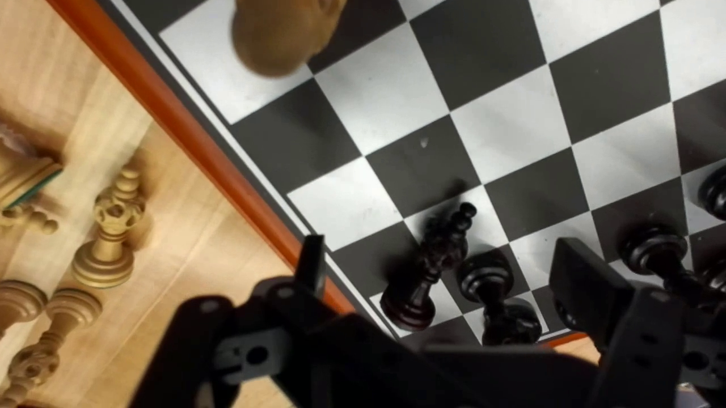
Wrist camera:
Seen from the camera, of point [271, 107] and point [651, 205] the further one is point [651, 205].
Between point [651, 205] and point [535, 84], the distance is 89mm.
The straight-line distance between point [702, 173] and point [156, 372] is 218mm.
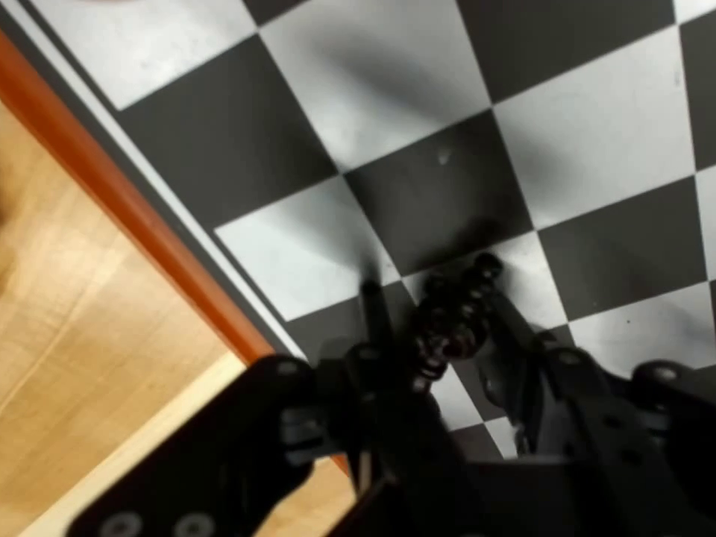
Seen from the camera, of point [601, 83] and point [126, 374] the further one is point [126, 374].
Between point [381, 64] and point [601, 83], the distance is 48mm.
The straight-line distance between point [539, 323] and point [253, 80] is 110mm.
